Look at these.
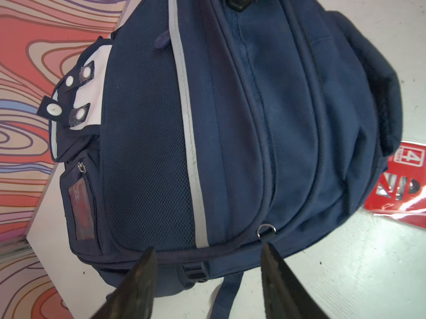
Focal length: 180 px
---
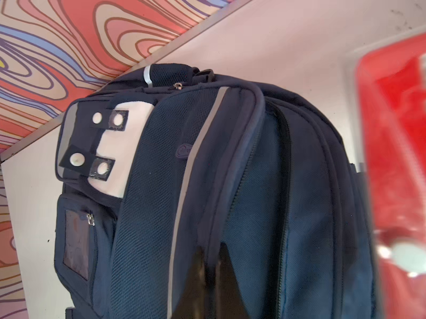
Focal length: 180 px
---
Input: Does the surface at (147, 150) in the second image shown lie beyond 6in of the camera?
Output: yes
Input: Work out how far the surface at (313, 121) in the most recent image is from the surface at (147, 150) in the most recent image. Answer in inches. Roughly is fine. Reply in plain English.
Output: The direct distance between the surface at (313, 121) in the most recent image and the surface at (147, 150) in the most recent image works out to 7in.
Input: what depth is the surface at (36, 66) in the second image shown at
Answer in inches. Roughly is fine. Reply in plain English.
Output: Relative to the camera, the surface at (36, 66) in the second image shown sits at a depth of 12in.
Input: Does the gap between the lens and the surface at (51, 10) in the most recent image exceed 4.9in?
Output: yes
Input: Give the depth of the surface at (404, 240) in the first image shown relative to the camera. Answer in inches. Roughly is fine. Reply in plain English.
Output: The estimated depth of the surface at (404, 240) in the first image shown from the camera is 8in.
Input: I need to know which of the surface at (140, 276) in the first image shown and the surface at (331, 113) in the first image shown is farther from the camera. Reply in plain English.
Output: Of the pair the surface at (140, 276) in the first image shown and the surface at (331, 113) in the first image shown, the one farther out is the surface at (331, 113) in the first image shown.
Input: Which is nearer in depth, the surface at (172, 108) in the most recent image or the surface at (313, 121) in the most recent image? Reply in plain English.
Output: Comparing how far the surface at (172, 108) in the most recent image and the surface at (313, 121) in the most recent image are from the camera, the nearer is the surface at (313, 121) in the most recent image.
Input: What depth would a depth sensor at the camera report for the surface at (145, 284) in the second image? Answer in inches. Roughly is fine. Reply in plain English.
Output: The distance from the camera to the surface at (145, 284) in the second image comes out to 6in.
